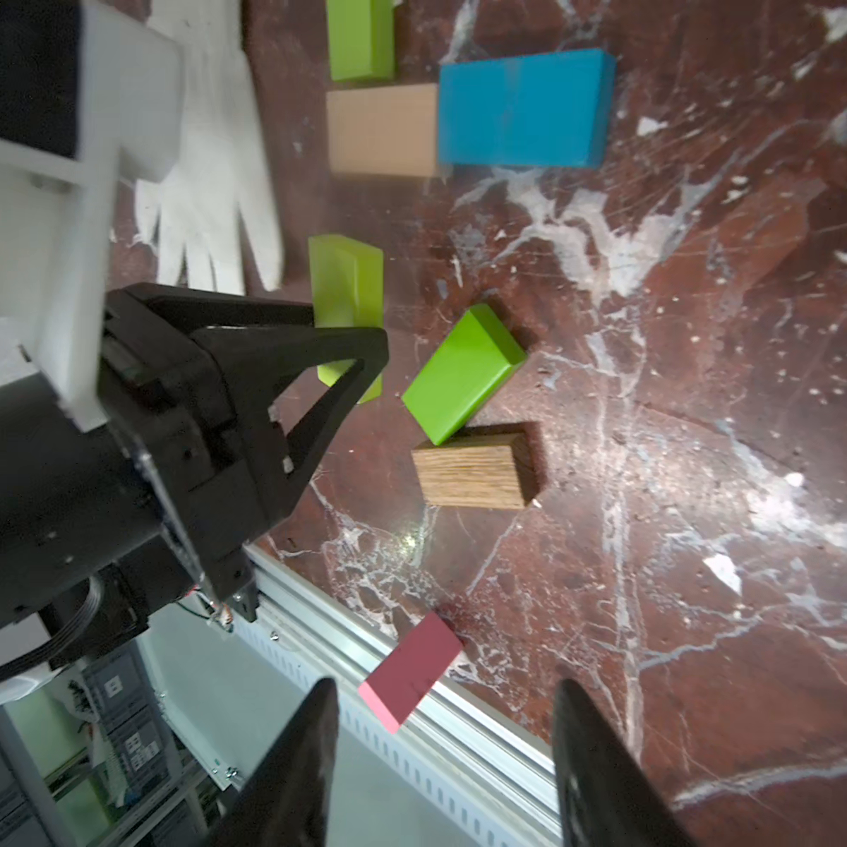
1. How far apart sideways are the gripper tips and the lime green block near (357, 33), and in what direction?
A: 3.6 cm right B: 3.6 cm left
B
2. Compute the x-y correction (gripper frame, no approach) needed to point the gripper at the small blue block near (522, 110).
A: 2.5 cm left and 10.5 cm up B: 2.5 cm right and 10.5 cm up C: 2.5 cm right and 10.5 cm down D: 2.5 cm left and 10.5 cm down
B
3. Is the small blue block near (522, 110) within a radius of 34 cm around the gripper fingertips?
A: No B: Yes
B
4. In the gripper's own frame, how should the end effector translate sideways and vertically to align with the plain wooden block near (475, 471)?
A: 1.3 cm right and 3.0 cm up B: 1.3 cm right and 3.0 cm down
B
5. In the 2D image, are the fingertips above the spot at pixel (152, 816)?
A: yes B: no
A
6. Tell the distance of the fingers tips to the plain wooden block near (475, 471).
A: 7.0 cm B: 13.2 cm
B
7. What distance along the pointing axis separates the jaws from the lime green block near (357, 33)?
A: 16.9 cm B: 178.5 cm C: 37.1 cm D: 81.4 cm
A
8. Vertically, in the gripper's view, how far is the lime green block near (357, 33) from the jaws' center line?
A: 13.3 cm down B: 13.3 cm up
B
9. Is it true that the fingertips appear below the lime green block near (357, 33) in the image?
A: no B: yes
B
